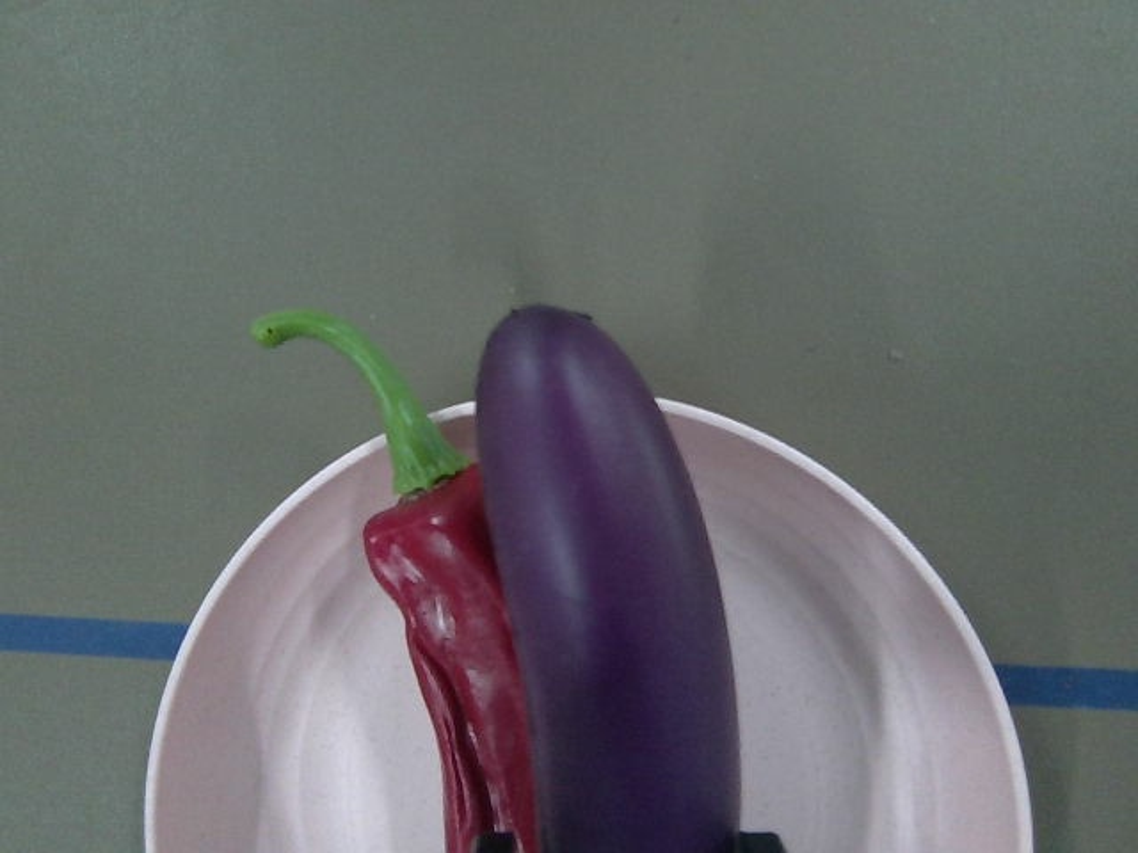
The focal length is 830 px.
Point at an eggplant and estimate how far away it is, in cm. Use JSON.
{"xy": [601, 546], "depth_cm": 14.5}
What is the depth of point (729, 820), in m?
0.154
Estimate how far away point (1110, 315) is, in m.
0.205
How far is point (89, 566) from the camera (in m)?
0.228
